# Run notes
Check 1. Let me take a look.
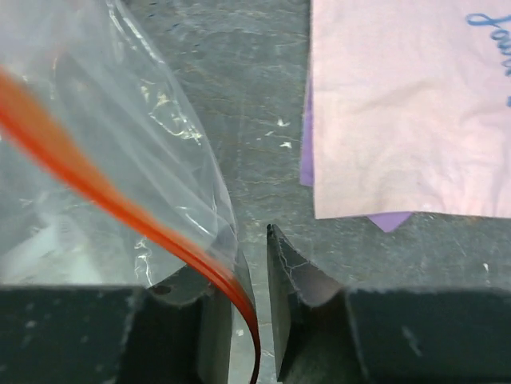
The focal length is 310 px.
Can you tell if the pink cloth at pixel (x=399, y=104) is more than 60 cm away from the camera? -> no
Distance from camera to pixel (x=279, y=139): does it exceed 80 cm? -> no
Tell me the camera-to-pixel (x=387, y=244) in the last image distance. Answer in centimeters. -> The camera is 34.2 cm from pixel (x=387, y=244) in the last image.
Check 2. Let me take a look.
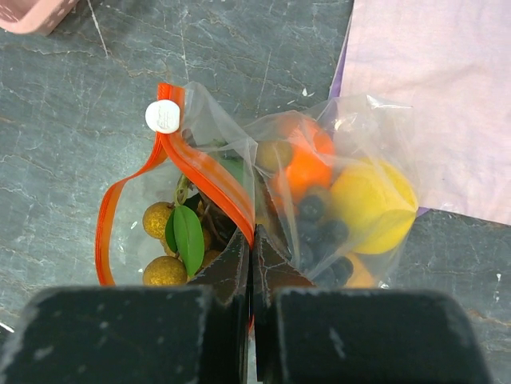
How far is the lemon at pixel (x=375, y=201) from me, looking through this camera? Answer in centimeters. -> Somewhere near 27.8 cm.
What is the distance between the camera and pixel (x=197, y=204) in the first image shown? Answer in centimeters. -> Around 32.9 cm.
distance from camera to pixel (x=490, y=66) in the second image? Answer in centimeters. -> 29.4 cm.
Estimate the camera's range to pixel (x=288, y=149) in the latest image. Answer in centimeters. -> That's 28.3 cm.
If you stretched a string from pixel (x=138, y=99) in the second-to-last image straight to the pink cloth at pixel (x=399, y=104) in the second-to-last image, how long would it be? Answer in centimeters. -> Approximately 28.2 cm.
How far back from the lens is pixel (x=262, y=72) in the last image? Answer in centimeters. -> About 31.3 cm.
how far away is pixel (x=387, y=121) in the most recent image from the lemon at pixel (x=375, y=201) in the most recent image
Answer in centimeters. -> I'd say 8.9 cm.
